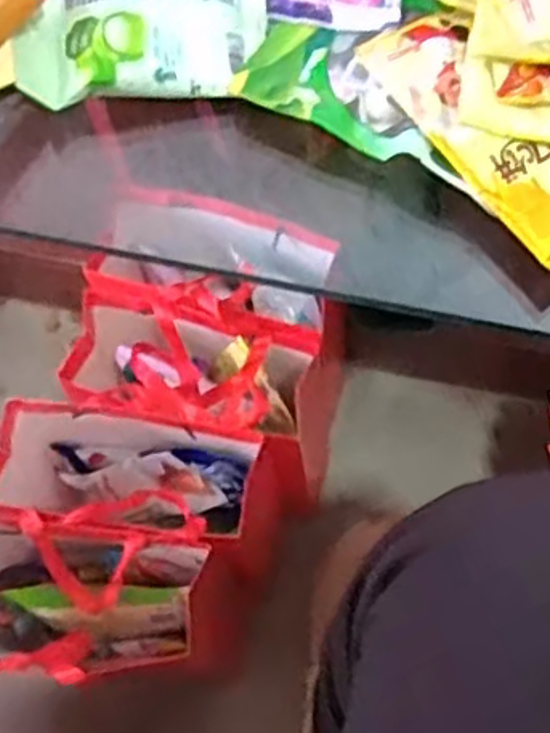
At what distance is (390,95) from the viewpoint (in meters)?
0.467

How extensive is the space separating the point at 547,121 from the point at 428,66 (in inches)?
2.60

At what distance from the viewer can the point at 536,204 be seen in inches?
17.36

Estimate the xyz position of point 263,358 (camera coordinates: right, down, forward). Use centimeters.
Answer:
(-0.7, -0.6, 70.8)

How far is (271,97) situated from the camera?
48.0 cm

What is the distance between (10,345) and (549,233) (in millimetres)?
664

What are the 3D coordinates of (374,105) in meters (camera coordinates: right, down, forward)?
(0.052, -0.134, 0.476)

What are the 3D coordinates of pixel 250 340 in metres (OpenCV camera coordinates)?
(-0.017, -0.019, 0.717)

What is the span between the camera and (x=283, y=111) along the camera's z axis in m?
0.477

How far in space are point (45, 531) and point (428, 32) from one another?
15.91 inches

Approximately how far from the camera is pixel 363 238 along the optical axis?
27.66 inches

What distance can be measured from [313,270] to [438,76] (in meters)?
0.286

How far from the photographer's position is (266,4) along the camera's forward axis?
516 mm

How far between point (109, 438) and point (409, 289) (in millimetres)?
269

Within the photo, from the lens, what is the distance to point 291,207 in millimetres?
720

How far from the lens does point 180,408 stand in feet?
2.228

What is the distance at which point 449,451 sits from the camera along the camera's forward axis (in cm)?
92.7

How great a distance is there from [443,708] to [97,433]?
45.2cm
